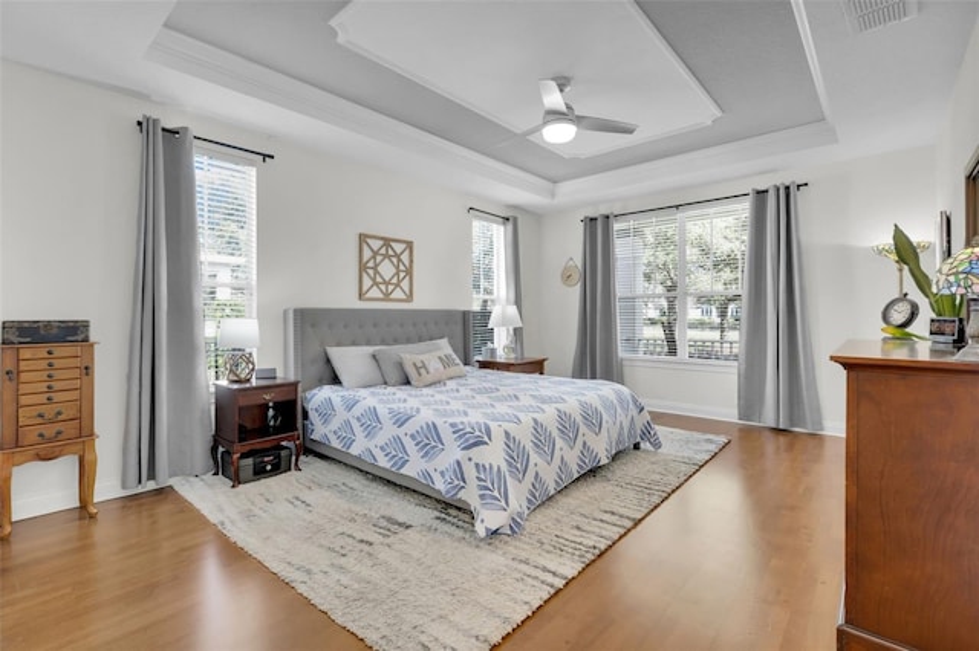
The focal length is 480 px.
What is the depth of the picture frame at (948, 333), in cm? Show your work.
Endpoints: (928, 331), (964, 331)
Actual size ≈ 14.3 cm
Size in pixels = 964 - 928 = 36 px
Depth = focal length · actual size / size in pixels = 480 · 14.3 / 36 = 190.7 cm
